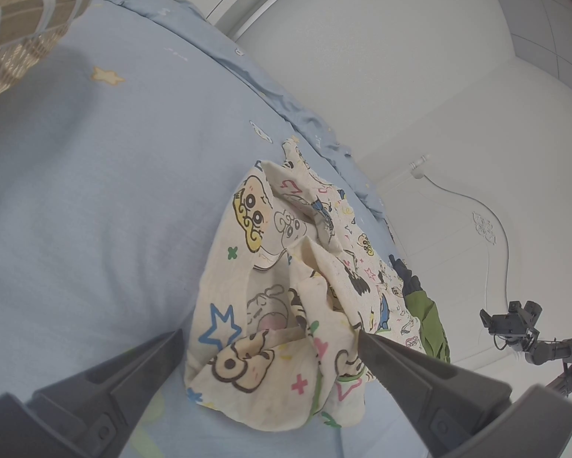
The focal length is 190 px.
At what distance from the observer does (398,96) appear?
4.527 ft

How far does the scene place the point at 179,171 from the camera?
119 millimetres

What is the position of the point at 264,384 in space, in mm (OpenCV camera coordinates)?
(-9, 68, 69)

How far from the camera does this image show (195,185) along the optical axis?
0.411ft

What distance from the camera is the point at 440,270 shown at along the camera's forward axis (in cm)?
93.0

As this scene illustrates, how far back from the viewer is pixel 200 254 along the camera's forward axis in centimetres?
10.0

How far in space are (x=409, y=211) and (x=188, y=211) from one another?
1.458m

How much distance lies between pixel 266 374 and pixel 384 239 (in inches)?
35.04

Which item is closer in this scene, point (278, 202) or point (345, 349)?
point (345, 349)

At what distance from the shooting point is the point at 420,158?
1.320m

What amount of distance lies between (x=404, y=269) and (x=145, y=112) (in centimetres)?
76.5

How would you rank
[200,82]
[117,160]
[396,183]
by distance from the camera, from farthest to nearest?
[396,183], [200,82], [117,160]

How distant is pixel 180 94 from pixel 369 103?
1799mm

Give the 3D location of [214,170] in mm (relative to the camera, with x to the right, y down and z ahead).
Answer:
(-59, -50, 150)

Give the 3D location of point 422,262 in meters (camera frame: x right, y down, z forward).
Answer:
(0.834, 0.192, 1.029)

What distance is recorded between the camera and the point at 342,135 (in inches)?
66.31

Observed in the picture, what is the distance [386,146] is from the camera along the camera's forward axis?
167.9 centimetres

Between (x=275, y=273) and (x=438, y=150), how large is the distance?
177.9 cm

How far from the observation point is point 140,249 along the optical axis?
0.075 m

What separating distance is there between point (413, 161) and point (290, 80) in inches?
45.52

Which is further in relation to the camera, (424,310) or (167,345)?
(424,310)

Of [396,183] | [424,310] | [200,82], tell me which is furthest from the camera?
[396,183]
